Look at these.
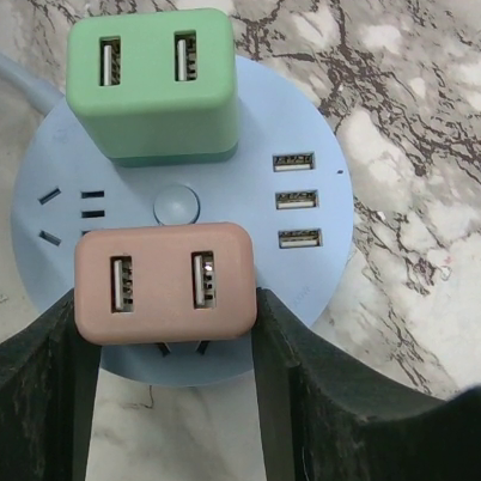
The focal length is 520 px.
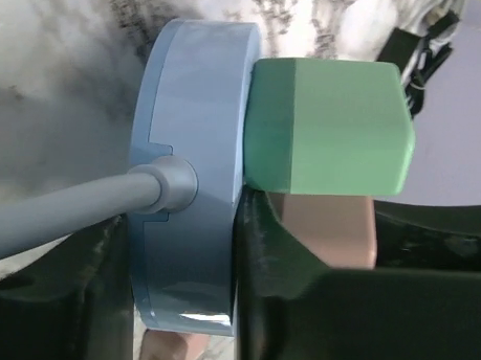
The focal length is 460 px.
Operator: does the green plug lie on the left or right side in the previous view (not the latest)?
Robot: Left
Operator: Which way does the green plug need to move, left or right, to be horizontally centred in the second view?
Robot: Left
